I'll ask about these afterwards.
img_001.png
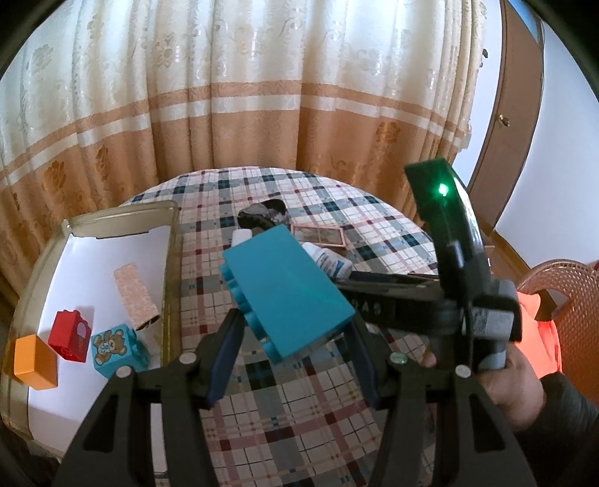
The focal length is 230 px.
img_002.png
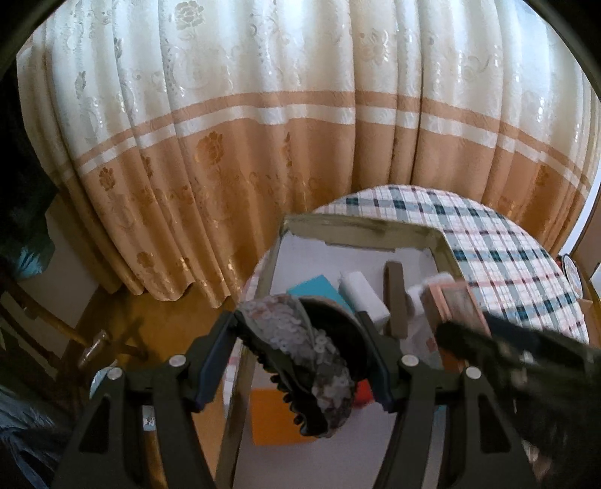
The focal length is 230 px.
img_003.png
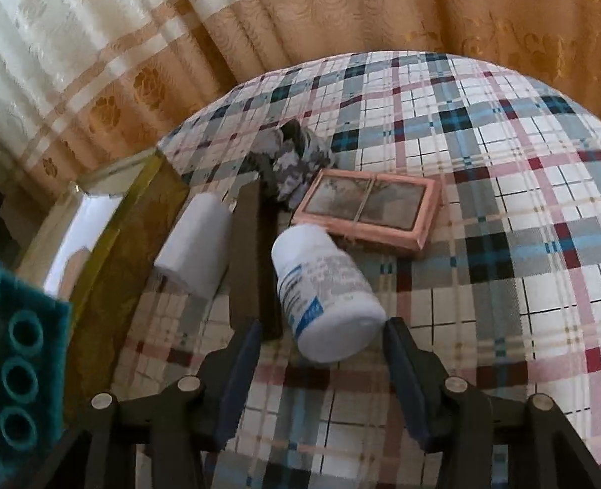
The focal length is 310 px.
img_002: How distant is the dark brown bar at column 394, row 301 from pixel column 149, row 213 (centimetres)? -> roughly 76.0 centimetres
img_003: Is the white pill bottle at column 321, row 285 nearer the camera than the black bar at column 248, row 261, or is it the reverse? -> the white pill bottle
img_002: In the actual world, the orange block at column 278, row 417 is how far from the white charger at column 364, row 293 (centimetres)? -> roughly 11.9 centimetres
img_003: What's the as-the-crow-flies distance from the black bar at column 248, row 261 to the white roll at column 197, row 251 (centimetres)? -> roughly 3.2 centimetres
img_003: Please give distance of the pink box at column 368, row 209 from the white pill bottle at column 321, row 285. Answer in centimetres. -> roughly 5.6 centimetres
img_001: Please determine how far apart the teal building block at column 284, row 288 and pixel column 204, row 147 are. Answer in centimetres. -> roughly 44.6 centimetres
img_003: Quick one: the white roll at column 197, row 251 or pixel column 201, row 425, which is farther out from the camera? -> the white roll at column 197, row 251
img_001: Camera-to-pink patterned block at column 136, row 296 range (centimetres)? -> roughly 15.2 centimetres
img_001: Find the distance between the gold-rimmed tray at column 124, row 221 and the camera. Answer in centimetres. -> roughly 24.7 centimetres
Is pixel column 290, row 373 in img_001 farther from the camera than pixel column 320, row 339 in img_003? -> yes
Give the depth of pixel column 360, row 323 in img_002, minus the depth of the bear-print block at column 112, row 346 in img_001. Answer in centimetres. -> -3.2 centimetres
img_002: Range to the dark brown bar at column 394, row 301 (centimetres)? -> roughly 19.4 centimetres
